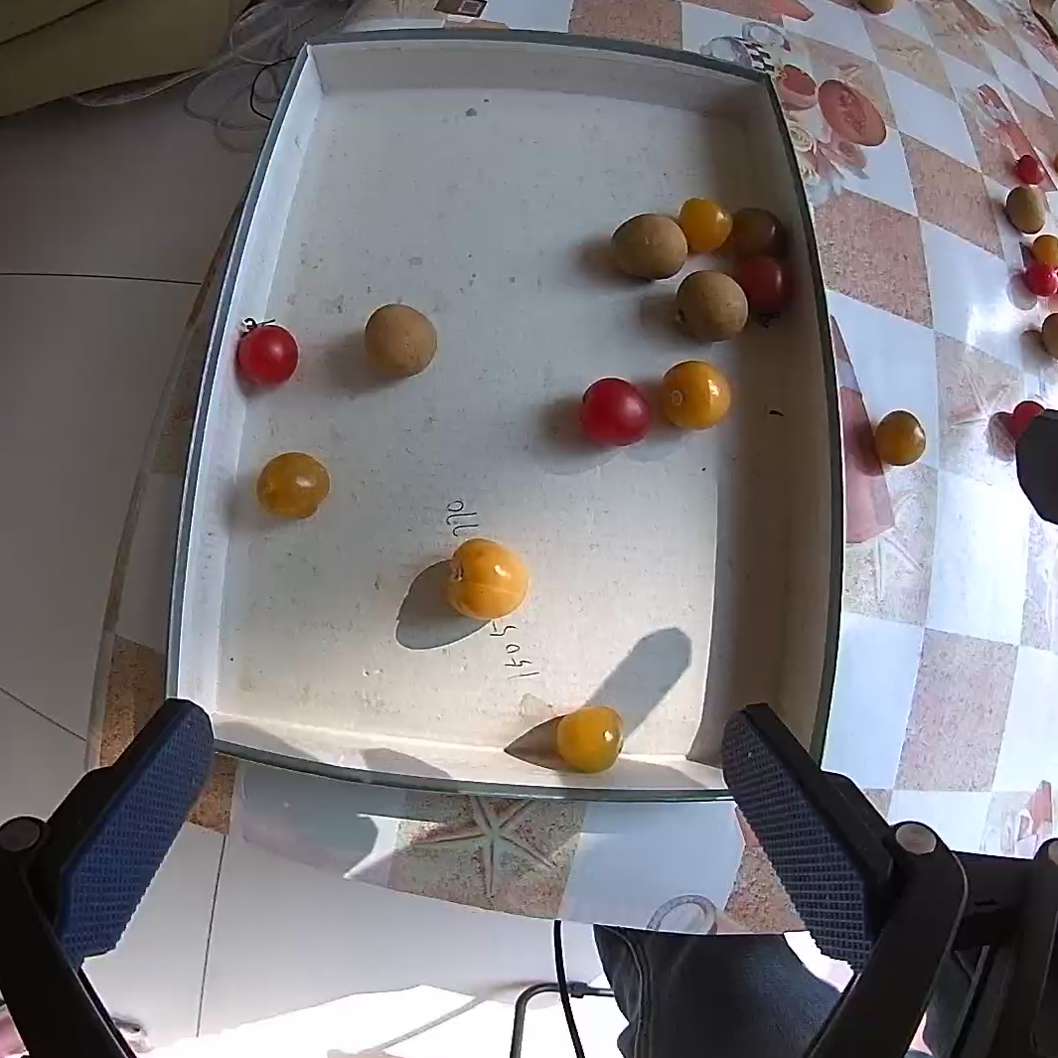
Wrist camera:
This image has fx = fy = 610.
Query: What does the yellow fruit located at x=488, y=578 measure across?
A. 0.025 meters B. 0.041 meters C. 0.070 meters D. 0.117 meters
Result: A. 0.025 meters
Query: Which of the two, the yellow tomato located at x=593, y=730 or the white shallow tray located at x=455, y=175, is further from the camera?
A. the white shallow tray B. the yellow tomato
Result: A. the white shallow tray
